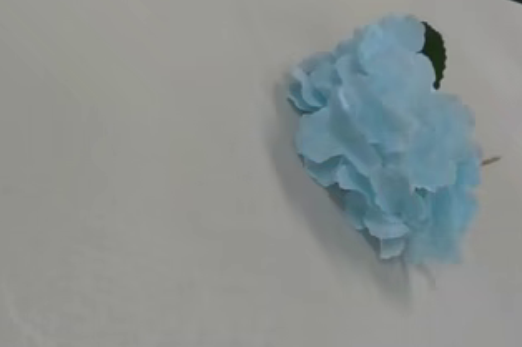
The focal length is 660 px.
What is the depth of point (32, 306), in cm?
26.3
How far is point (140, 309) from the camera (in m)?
0.29
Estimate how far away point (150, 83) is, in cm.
38.1
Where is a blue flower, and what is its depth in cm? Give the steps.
Location: (403, 161)
Opposite edges: (338, 47), (453, 260)
Size in pixels = √((453 − 338)² + (260 − 47)²) = 242 px
True size ≈ 15.8 cm
Distance from the camera = focal length × true size / size in pixels = 660 × 15.8 / 242 = 43.1 cm
